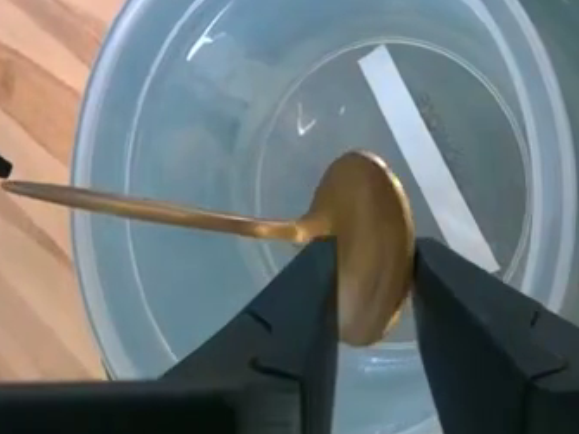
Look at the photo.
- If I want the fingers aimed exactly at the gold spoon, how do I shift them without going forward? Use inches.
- left by 0.2 in / up by 0.2 in
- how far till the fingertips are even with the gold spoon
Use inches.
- around 0.4 in
